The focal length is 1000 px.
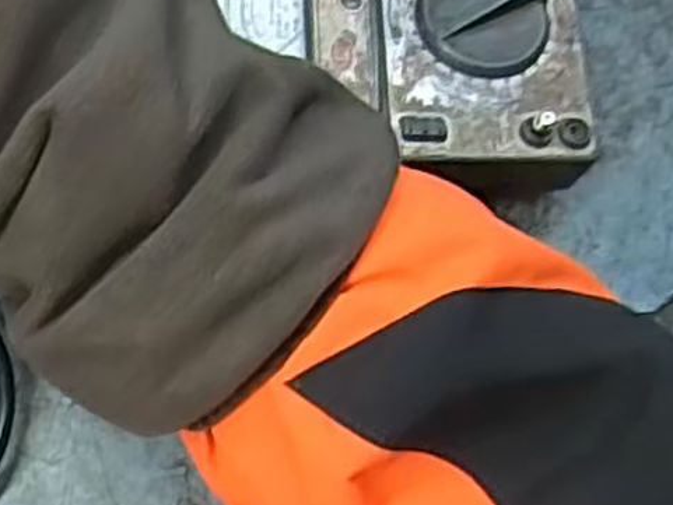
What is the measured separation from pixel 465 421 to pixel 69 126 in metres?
0.113

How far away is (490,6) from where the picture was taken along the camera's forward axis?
1.169ft

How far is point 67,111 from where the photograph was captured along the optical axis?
20.9 centimetres

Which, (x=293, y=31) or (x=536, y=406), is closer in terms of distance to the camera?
(x=536, y=406)

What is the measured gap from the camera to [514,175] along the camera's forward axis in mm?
360

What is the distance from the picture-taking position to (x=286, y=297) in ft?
0.776

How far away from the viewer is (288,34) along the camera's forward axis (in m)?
0.346

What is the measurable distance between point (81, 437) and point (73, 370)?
0.106 metres

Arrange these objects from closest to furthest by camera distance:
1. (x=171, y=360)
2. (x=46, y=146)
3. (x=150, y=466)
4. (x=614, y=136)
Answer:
1. (x=46, y=146)
2. (x=171, y=360)
3. (x=150, y=466)
4. (x=614, y=136)

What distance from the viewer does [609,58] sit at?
41.6 cm

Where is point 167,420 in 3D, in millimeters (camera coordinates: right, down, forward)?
(-42, 42, 248)

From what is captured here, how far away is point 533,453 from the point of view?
0.239m

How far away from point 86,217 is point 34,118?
0.025 m

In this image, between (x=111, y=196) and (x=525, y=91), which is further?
(x=525, y=91)

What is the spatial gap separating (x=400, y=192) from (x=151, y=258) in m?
0.070

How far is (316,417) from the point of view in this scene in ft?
0.793

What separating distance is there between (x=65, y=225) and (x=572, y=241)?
22.5cm

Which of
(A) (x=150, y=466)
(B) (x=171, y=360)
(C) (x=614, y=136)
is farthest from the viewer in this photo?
(C) (x=614, y=136)

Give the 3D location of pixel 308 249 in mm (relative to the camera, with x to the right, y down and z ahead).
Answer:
(-7, -1, 237)

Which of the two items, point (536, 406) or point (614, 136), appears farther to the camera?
point (614, 136)

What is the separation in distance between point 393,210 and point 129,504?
0.485ft

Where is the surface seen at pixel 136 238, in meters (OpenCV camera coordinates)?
(-0.046, -0.003, 0.227)

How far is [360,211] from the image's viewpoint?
245 millimetres
